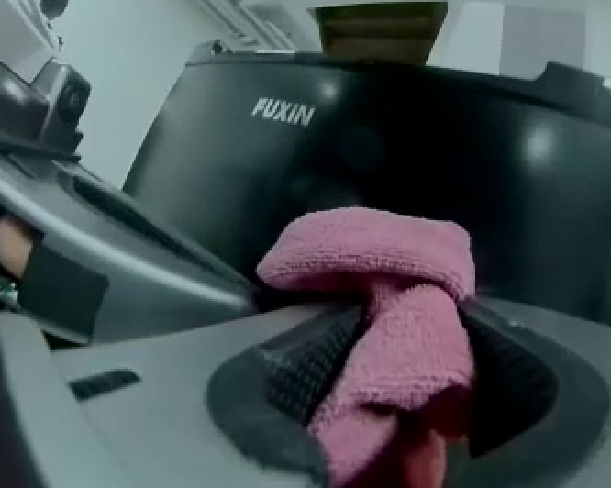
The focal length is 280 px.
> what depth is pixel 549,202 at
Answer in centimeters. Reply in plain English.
In this image, the depth of pixel 549,202 is roughly 9.7cm.
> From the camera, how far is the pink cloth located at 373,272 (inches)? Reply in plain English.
The camera is separated from the pink cloth located at 373,272 by 4.1in.
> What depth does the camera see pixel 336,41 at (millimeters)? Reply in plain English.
Along the camera's viewing axis, pixel 336,41 is 2330mm out.
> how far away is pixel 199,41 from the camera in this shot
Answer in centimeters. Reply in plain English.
The estimated depth of pixel 199,41 from the camera is 276.7cm.
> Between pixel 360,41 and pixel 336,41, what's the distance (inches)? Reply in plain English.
The 3D distance between pixel 360,41 and pixel 336,41 comes to 11.8in.
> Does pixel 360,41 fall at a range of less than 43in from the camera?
nope
